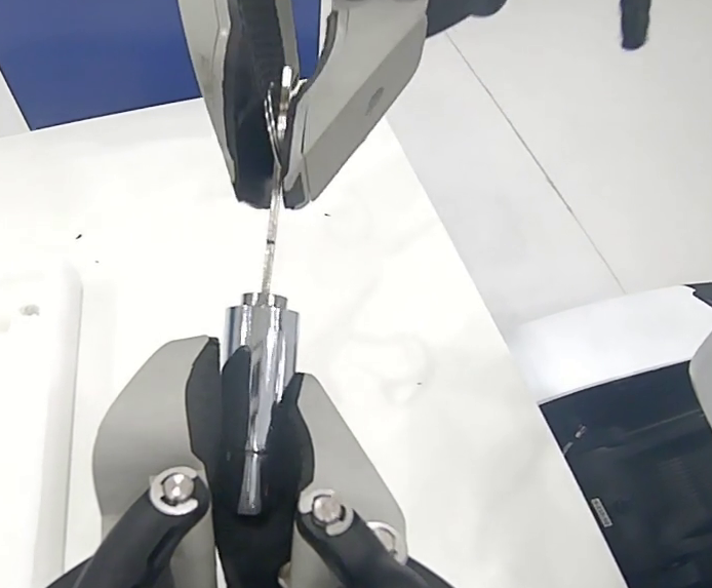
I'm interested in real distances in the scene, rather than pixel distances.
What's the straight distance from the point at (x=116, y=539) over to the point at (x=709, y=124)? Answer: A straight line from the point at (x=116, y=539) to the point at (x=709, y=124) would be 217.3 centimetres long.
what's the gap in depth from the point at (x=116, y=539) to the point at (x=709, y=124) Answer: The distance from the camera to the point at (x=709, y=124) exceeds that to the point at (x=116, y=539) by 176.1 centimetres.
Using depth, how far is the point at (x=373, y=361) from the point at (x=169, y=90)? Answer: The distance separating the point at (x=373, y=361) and the point at (x=169, y=90) is roughly 46.6 centimetres.
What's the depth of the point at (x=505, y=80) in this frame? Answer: Measured from the camera, the point at (x=505, y=80) is 186.1 centimetres away.
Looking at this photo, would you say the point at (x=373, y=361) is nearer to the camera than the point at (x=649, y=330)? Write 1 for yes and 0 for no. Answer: 1
